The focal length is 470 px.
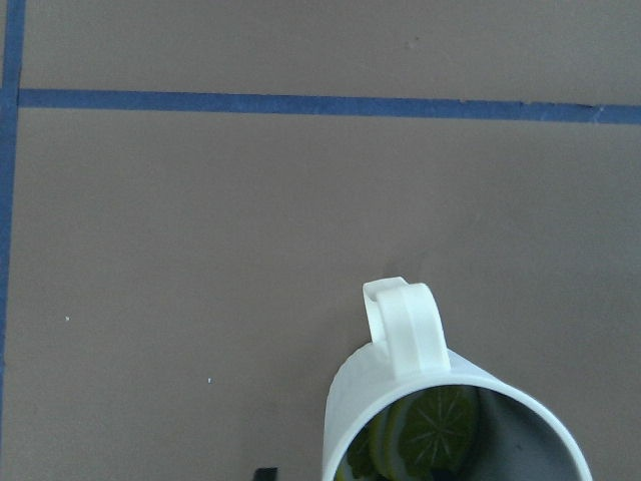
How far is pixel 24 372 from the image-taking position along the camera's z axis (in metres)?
0.237

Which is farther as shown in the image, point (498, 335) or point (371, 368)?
point (498, 335)

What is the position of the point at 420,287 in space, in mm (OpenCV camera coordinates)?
(34, 15, 160)

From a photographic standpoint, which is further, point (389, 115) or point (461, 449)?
point (389, 115)

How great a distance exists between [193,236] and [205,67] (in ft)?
0.288

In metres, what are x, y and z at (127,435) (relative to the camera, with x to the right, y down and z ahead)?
(-0.098, 0.097, 0.235)

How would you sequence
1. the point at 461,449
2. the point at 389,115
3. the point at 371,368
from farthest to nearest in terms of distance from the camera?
the point at 389,115, the point at 461,449, the point at 371,368

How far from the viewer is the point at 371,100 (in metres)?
0.240

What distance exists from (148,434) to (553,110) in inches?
10.40

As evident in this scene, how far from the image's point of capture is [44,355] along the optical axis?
237 mm

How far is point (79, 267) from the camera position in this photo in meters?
0.238

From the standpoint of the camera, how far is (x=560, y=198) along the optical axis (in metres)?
0.238

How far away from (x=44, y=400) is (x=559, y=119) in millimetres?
299

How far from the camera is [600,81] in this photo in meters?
0.239

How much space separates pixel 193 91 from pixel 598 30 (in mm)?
212

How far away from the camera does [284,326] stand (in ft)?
0.776

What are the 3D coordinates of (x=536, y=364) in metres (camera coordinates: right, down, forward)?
(0.109, 0.061, 0.235)

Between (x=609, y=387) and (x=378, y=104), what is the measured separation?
0.185m

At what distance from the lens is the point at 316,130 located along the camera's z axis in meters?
0.239

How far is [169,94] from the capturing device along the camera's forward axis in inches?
9.47

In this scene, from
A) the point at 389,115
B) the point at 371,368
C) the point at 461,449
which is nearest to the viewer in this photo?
the point at 371,368

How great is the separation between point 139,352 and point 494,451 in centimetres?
17.7
